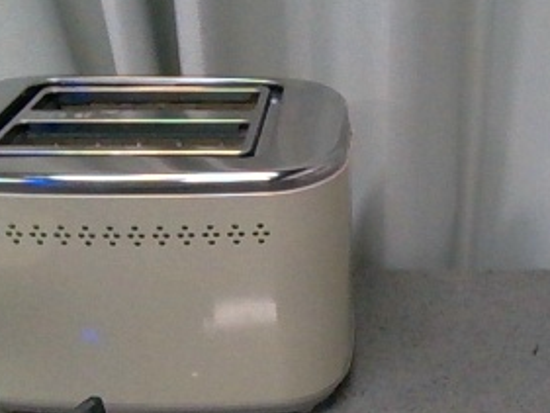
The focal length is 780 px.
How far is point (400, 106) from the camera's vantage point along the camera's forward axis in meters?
0.607

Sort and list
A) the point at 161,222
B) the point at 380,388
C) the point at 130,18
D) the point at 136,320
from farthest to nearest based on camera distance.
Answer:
the point at 130,18
the point at 380,388
the point at 136,320
the point at 161,222

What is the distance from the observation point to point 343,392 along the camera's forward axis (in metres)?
0.521

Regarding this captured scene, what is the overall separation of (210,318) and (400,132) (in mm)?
248

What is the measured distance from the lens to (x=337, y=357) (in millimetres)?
489

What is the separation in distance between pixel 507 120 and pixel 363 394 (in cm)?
25.8

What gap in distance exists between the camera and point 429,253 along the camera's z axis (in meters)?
0.681

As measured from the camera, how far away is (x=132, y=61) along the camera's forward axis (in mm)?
600

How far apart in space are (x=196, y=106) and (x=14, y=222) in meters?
0.136

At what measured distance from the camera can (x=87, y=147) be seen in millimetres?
447

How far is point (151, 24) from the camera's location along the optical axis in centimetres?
60.9

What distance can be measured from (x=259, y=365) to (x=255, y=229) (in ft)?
0.314

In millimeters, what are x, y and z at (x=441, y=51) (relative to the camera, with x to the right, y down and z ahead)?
(129, -119, 599)

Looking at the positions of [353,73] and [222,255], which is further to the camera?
[353,73]

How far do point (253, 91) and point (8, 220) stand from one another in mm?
174

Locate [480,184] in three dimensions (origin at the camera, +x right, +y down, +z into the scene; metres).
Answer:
(0.177, -0.018, 0.661)

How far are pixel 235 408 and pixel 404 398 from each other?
4.49 inches

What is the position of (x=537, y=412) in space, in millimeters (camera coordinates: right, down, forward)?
(172, 135, 493)

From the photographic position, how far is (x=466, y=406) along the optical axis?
501 millimetres

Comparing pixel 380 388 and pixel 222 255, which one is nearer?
pixel 222 255

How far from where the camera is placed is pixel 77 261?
43.9 cm

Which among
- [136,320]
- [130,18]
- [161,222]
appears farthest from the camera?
[130,18]
